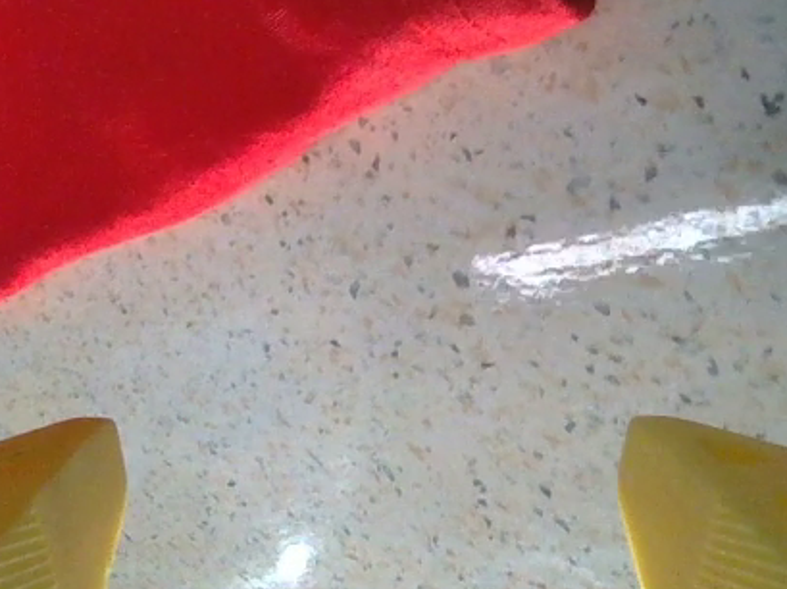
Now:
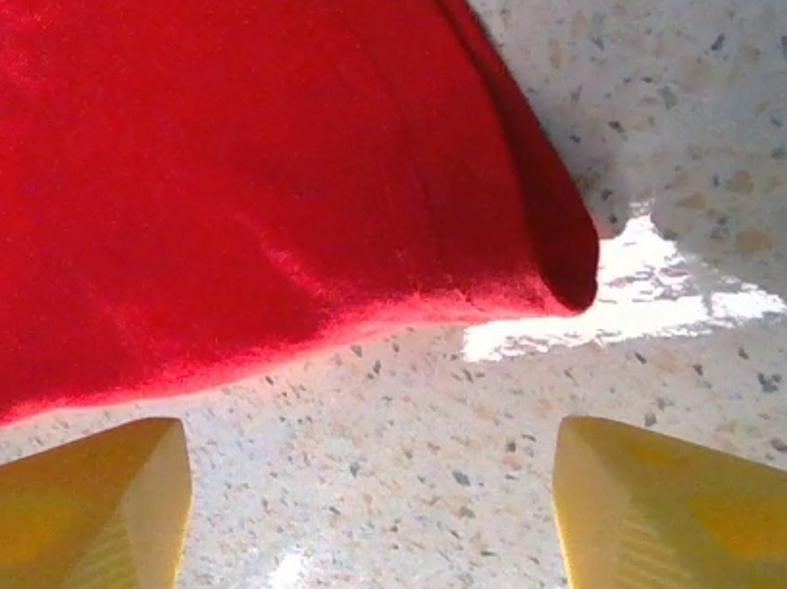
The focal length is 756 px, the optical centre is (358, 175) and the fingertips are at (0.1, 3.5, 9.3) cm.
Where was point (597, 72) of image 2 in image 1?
out of view
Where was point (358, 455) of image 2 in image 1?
[358, 272]
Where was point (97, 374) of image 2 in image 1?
[99, 213]
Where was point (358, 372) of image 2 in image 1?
[357, 172]
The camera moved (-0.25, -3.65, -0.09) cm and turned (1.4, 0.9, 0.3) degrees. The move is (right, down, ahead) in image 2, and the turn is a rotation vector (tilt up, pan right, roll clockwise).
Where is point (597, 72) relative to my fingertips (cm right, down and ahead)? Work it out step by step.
Match in image 1: out of view, so can't triangulate
Depth ≈ 9.6 cm
Right of the camera = (x − centre x) × depth ÷ focal length = (597 − 358) × 9.6 ÷ 756 = 3.0 cm
Down from the camera = (y − centre y) × depth ÷ focal length = (72 − 175) × 9.6 ÷ 756 = -1.3 cm
From the fingertips = (right, down, depth) − fingertips = (3.0, -1.3, 9.6) − (0.1, 3.5, 9.3) = (2.9, -4.8, 0.3) cm
Would closing now pinch that exact spot? no
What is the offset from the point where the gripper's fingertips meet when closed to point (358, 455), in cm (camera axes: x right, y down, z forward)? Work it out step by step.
Match in image 1: (358, 272)
Lens distortion: small
With the camera's turn undone = (358, 272) rotated by (-1.4, -0.9, -0.3) degrees = (347, 291)
Disparity in y = 291 − 455 = -164 px
Pixels from centre = 291 − 175 = 116 px
Depth = (focal length × move down − pixels from centre × move ahead) ÷ disparity = (756 × (-3.65) − 116 × (-0.09)) ÷ (-164) = (-2759.4 − (-10.44)) ÷ (-164) = -2748.96 ÷ (-164) = 16.8 cm
Right of the camera = (x − centre x) × depth ÷ focal length = (358 − 358) × 16.8 ÷ 756 = 0.0 cm
Down from the camera = (y − centre y) × depth ÷ focal length = (455 − 175) × 16.8 ÷ 756 = 6.2 cm
From the fingertips = (right, down, depth) − fingertips = (0.0, 6.2, 16.8) − (0.1, 3.5, 9.3) = (-0.1, 2.7, 7.5) cm
Would closing now pinch that exact spot? no
